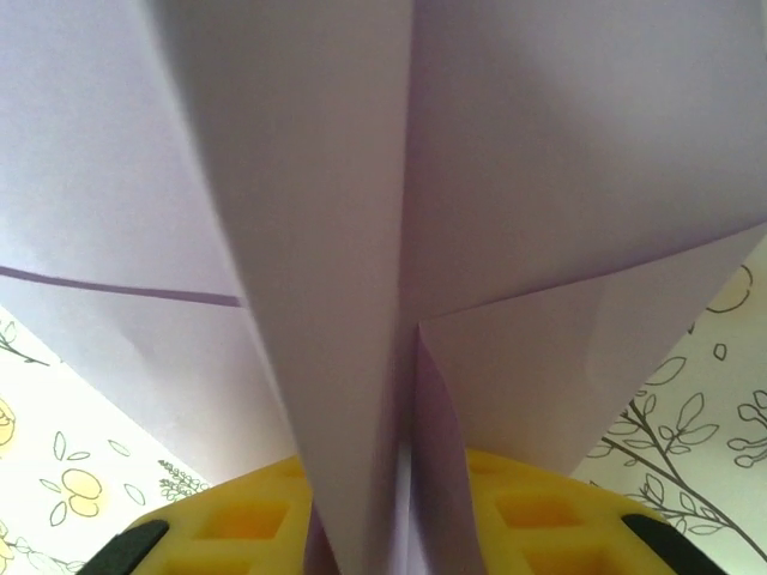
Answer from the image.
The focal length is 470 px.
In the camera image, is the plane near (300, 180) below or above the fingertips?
In the camera image, the plane near (300, 180) is above the fingertips.
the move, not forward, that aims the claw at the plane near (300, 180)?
14 mm left and 57 mm up to line up with the plane near (300, 180).
